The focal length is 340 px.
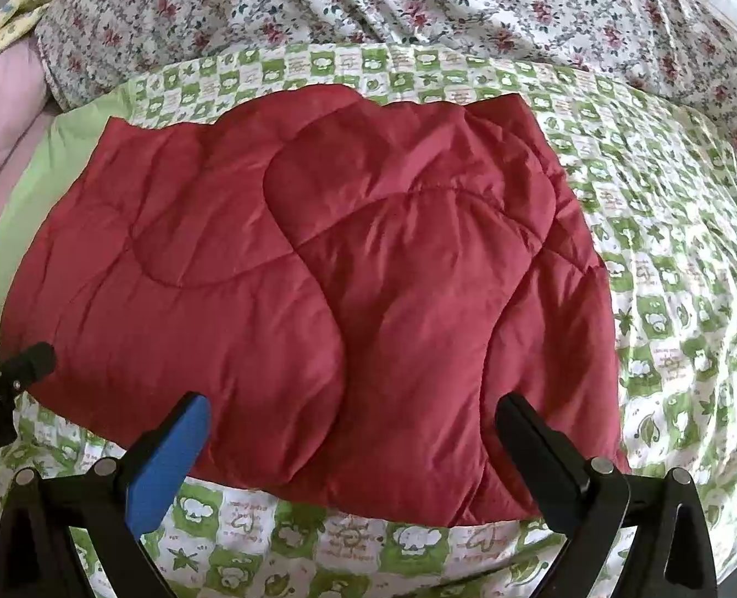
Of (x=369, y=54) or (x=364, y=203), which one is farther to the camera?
(x=369, y=54)

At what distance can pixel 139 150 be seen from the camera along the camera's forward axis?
25.2cm

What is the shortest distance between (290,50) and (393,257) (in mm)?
467

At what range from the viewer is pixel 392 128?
0.204 meters

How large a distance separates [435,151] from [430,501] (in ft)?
0.640

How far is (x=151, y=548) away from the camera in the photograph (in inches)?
6.61

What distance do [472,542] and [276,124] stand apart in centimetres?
31.4

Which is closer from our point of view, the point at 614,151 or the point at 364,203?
the point at 364,203

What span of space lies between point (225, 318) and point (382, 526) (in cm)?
15.2

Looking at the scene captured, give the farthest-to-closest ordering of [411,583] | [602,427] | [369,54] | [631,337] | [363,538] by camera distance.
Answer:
[369,54] > [631,337] > [363,538] > [411,583] > [602,427]

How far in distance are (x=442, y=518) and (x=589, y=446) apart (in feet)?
0.250

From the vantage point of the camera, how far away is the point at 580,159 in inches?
12.79

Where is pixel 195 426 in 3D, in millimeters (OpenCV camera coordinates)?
(-55, 41, 92)

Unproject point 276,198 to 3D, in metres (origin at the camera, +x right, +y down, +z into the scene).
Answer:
(-0.054, -0.059, 0.188)

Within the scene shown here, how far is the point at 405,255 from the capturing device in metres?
0.164

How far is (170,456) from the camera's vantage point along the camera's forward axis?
7.4cm

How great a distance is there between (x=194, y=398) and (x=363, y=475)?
78 mm

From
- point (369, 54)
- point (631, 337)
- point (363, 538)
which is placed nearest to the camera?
point (363, 538)

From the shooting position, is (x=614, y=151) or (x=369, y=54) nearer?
(x=614, y=151)

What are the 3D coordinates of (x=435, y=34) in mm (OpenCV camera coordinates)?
(114, -422, 412)

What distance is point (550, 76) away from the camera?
1.316ft

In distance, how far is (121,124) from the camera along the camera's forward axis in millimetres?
264

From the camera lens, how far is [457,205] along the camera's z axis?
0.594 feet
